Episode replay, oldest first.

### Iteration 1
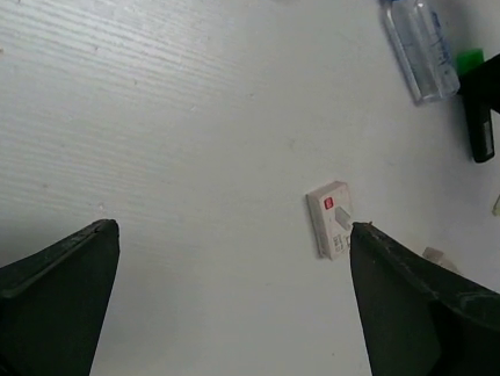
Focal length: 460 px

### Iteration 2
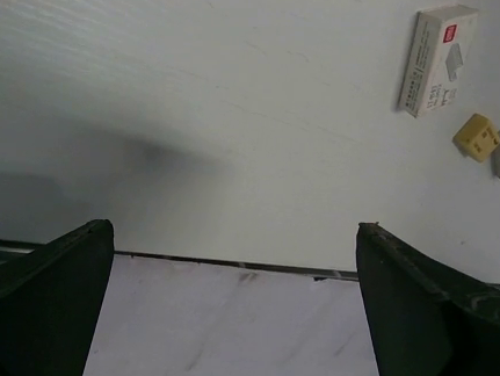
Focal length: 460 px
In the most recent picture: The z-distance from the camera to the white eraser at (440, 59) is 23.4cm.
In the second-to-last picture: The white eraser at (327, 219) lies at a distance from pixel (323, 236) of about 1.6cm.
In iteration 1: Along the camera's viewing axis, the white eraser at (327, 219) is 35.0cm out.
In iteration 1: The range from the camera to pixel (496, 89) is 37.6cm.
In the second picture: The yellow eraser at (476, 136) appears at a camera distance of 30.2cm.
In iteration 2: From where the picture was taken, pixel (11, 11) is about 14.3cm away.
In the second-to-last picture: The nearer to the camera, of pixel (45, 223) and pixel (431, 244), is pixel (45, 223).
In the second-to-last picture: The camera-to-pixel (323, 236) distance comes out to 35.7cm.
